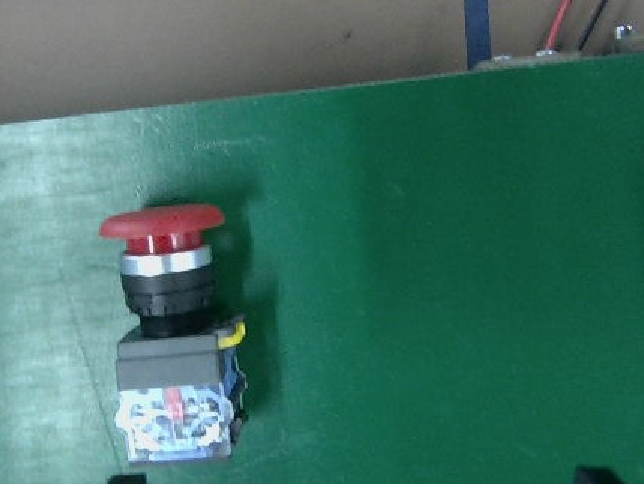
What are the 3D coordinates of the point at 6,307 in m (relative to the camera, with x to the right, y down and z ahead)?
(-0.111, 0.023, 0.243)

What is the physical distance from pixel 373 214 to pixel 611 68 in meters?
0.090

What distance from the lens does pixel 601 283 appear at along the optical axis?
0.234 meters

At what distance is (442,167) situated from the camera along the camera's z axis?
233mm

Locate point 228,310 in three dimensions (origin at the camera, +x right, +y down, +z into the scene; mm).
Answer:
(-32, 24, 240)

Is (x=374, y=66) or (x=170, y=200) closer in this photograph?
(x=170, y=200)

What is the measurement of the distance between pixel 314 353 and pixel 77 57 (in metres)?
0.171

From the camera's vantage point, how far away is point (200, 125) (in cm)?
23.4

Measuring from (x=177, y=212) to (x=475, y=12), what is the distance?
158 mm

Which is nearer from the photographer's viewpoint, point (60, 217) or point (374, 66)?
point (60, 217)

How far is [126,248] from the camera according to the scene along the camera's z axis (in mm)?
223

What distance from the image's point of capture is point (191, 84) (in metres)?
0.302

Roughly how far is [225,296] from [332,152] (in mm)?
61

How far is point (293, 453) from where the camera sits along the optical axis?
0.790 feet

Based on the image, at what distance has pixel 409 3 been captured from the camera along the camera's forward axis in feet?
0.970

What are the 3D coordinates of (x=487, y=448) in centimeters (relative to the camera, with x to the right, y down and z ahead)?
(5.6, 7.0, 23.8)

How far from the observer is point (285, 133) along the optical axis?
233 mm

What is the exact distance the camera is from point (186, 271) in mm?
221

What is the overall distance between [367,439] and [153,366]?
7.8 centimetres

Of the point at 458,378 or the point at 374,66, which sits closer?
the point at 458,378
